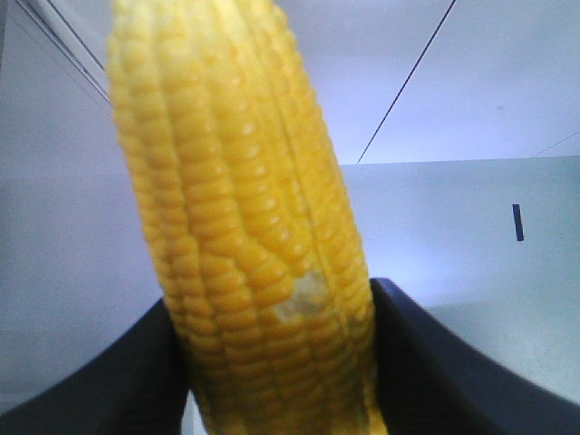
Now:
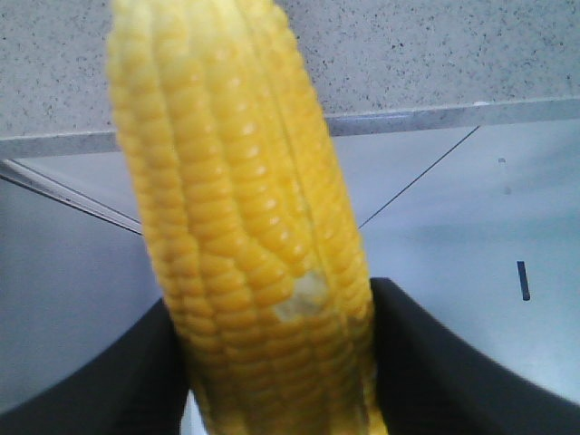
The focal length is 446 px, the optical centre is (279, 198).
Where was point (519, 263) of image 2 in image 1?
[514, 206]
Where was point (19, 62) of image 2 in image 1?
out of view
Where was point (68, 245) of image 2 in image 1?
[84, 114]
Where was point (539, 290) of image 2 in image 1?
[532, 230]
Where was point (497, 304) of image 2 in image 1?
[490, 242]
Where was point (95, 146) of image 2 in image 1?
out of view
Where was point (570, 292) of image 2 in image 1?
[562, 233]
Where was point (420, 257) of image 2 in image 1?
[417, 196]
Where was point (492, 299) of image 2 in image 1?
[486, 238]
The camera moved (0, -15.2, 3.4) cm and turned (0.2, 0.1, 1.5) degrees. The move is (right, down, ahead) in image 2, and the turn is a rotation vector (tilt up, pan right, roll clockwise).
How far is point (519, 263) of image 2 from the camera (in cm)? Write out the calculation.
Match in image 1: (514, 206)
Lens distortion: small
With the camera's turn undone = (514, 206) rotated by (-0.2, -0.1, -1.5) degrees = (513, 201)
Disparity in y = 201 − 263 = -62 px
Pixels from centre = 201 − 198 = 3 px
Depth = (focal length × move down − pixels from centre × move ahead) ÷ disparity = (446 × (-15.2) − 3 × 3.4) ÷ (-62) = (-6779.2 − 10.2) ÷ (-62) = -6789.4 ÷ (-62) = 109.5 cm
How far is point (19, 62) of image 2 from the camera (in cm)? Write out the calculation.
Match in image 1: out of view, so can't triangulate
Estimated depth ≈ 31.5 cm
